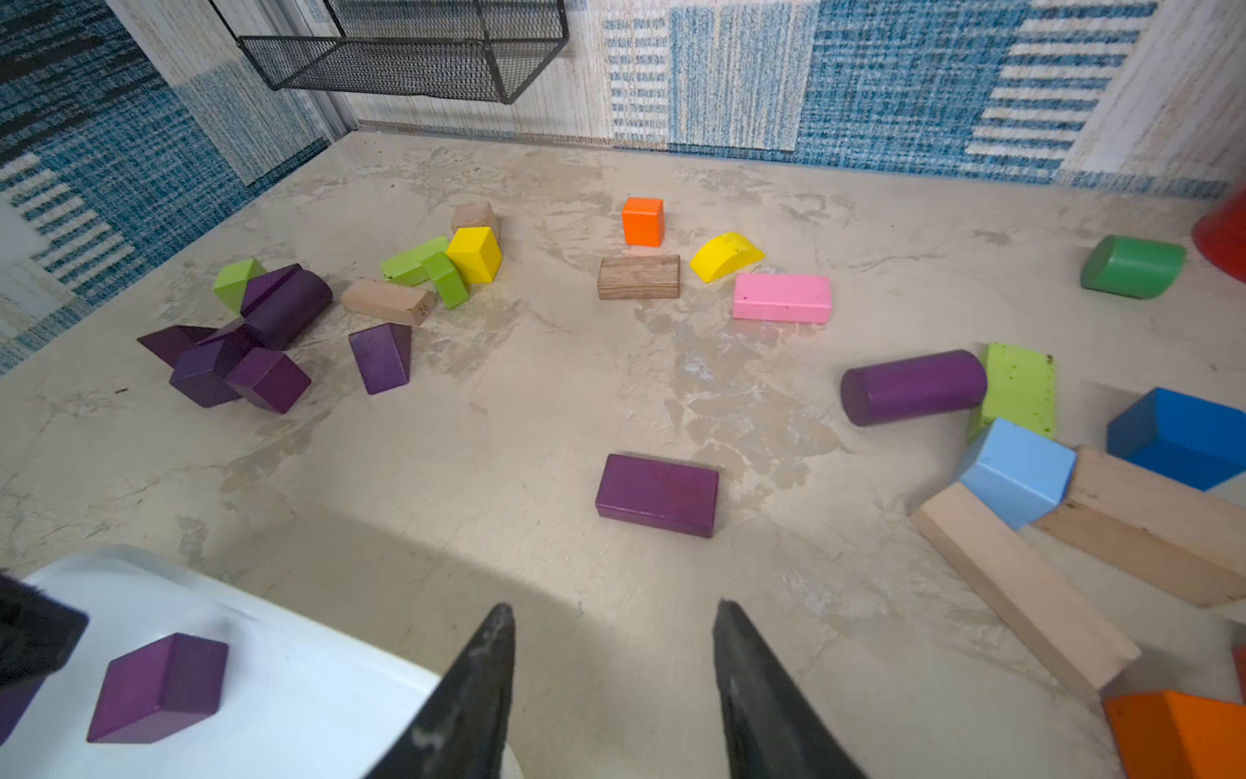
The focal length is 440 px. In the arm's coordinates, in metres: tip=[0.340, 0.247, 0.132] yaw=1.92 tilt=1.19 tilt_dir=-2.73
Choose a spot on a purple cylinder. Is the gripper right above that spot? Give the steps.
Purple cylinder: at (914, 386)
Where the gripper would land: (655, 714)
Offset right in the image: about 0.140 m
Offset up in the image: about 0.125 m
Image right, in the arm's axes = (cos(yaw), sin(yaw)) = (cos(1.92), sin(1.92)) = (-0.342, 0.940)
Image up, in the arm's axes = (-sin(yaw), cos(yaw)) = (-0.940, -0.342)
Move = offset right * image right + offset up * image up = 0.140 * (-0.342, 0.940) + 0.125 * (-0.940, -0.342) = (-0.165, 0.089) m
New position = tip + move = (0.340, 0.247) + (-0.165, 0.089) = (0.175, 0.336) m
Distance to move = sqrt((-0.165)^2 + 0.089^2) = 0.187 m
Lined up (within 0.02 m)? 0.187 >= 0.02, so no
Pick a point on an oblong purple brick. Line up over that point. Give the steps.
Oblong purple brick: at (658, 494)
Where the gripper would land: (655, 714)
Offset right in the image: about 0.007 m
Offset up in the image: about 0.083 m
Image right, in the arm's axes = (cos(yaw), sin(yaw)) = (cos(1.92), sin(1.92)) = (-0.342, 0.940)
Image up, in the arm's axes = (-sin(yaw), cos(yaw)) = (-0.940, -0.342)
Move = offset right * image right + offset up * image up = 0.007 * (-0.342, 0.940) + 0.083 * (-0.940, -0.342) = (-0.080, -0.022) m
New position = tip + move = (0.340, 0.247) + (-0.080, -0.022) = (0.260, 0.225) m
Distance to move = sqrt((-0.080)^2 + (-0.022)^2) = 0.083 m
Lined up before moving (within 0.02 m)? 0.083 >= 0.02, so no
